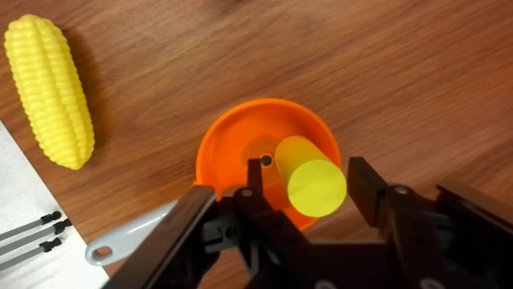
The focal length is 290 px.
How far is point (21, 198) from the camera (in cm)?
92.1
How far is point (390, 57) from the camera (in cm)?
19.7
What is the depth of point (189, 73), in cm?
19.8
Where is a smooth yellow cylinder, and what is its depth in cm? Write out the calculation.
Location: (312, 177)
Endpoints: (288, 196), (326, 157)
Span in the image = √((326 - 288)² + (196 - 157)²) = 54 px
True span ≈ 2.6 cm
Depth = focal length × true span / span in the image = 290 × 2.6 / 54 = 14.0 cm
